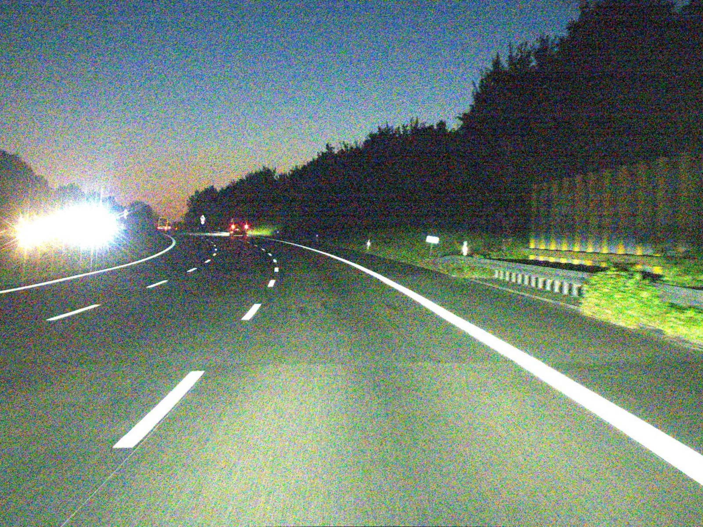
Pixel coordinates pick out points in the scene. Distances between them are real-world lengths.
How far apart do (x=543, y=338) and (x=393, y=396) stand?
8621 millimetres

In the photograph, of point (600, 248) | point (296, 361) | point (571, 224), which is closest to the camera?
point (296, 361)

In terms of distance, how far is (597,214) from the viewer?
42.5m

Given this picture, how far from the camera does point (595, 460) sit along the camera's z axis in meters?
10.4

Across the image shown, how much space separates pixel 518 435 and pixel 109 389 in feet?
16.5

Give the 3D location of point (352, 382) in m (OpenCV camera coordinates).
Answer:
(0.01, 1.26, 16.14)

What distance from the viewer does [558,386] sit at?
1564 cm

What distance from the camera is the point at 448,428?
480 inches

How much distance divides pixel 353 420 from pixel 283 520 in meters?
4.62

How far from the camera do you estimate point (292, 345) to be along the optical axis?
2162 cm

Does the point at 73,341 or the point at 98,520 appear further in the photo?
the point at 73,341

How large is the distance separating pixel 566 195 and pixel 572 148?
1629 centimetres

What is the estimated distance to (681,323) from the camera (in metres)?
23.0

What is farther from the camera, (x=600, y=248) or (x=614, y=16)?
(x=614, y=16)

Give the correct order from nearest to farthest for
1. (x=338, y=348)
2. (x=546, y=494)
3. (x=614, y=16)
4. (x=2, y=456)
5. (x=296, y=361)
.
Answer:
(x=546, y=494), (x=2, y=456), (x=296, y=361), (x=338, y=348), (x=614, y=16)

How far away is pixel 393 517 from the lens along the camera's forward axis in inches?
328

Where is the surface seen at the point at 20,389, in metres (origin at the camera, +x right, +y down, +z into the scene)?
(-3.38, 1.28, 15.38)

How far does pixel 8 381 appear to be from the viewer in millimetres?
16320

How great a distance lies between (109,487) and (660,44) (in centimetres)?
5467

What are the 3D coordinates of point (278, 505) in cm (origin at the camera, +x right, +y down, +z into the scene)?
(-42, 139, 870)

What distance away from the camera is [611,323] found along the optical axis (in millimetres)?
26606

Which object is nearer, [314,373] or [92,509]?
[92,509]

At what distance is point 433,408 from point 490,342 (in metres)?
8.46
